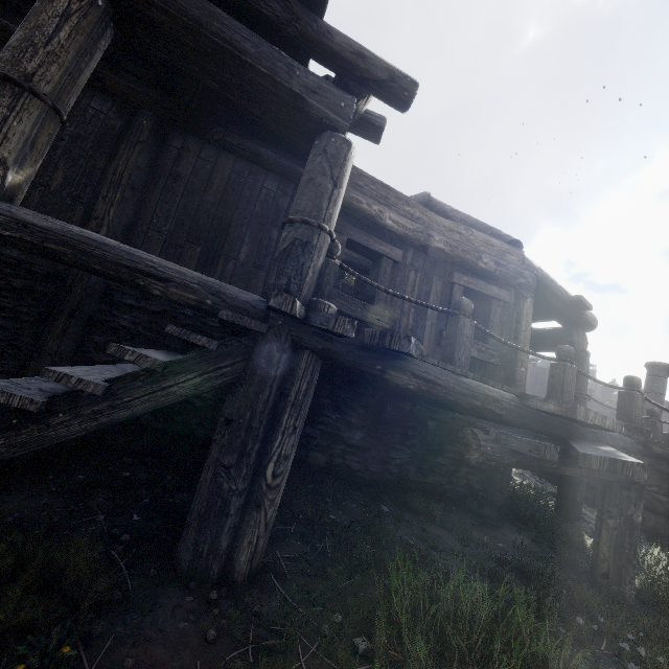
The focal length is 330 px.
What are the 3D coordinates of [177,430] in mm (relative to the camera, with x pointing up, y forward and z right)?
(-1261, 4410, -2074)

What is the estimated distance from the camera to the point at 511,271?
258 inches

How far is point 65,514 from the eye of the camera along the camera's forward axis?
8.83ft

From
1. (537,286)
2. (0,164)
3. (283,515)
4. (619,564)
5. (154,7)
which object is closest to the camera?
(0,164)

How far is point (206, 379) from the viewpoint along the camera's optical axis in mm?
2541

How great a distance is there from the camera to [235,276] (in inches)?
193

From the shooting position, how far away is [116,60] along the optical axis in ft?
14.9

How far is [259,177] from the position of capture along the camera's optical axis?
203 inches

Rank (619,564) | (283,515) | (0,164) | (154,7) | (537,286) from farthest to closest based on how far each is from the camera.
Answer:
(537,286) > (619,564) > (283,515) > (154,7) > (0,164)

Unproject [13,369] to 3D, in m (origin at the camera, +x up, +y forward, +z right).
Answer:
(-0.41, 3.95, -3.79)

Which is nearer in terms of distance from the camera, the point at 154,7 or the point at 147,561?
the point at 147,561

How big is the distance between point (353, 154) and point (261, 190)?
2289 mm

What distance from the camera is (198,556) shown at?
238 centimetres

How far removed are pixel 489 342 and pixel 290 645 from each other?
5.59m

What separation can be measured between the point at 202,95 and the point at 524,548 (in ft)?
23.7

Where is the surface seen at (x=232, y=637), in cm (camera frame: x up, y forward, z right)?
(-183, 203, -62)

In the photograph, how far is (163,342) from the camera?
14.7 ft

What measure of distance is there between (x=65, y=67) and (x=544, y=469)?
5476 mm

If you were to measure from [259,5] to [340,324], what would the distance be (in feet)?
9.48

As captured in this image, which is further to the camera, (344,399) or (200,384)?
(344,399)

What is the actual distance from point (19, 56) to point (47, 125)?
1.35 ft

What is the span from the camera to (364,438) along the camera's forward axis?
5.37 meters

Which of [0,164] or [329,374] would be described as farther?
[329,374]
